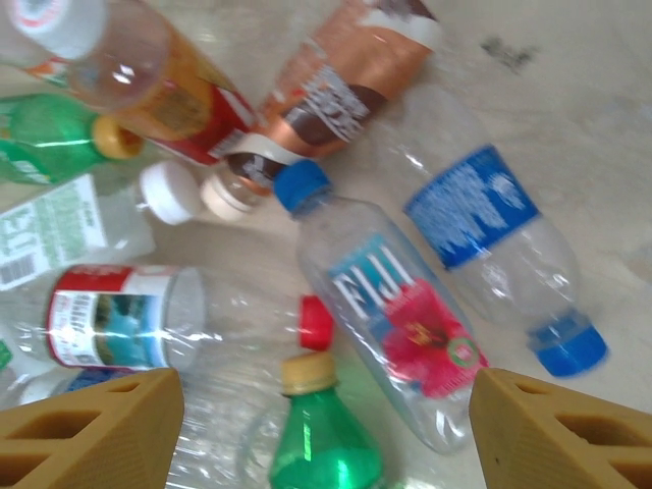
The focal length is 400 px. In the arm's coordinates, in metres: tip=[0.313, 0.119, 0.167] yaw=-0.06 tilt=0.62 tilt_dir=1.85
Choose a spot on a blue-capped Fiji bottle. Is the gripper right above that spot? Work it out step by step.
Blue-capped Fiji bottle: pixel (392, 321)
Spot straight below the gripper: (376, 337)
Gap right in the picture ≈ 0.008 m
Gap up in the picture ≈ 0.007 m
Picture right, in the arm's axes = (cos(yaw), sin(yaw)) = (cos(-0.06), sin(-0.06)) = (0.998, -0.060)
Picture up, in the arm's axes = (-sin(yaw), cos(yaw)) = (0.060, 0.998)
Move = gap right × picture right + gap up × picture up = 0.008 × (0.998, -0.060) + 0.007 × (0.060, 0.998) = (0.008, 0.007) m
Goal = tip + move = (0.313, 0.119) + (0.008, 0.007) = (0.321, 0.126) m
Distance to move = √(0.008² + 0.007²) = 0.011 m
Lined up (within 0.02 m)? 0.011 < 0.02, so yes
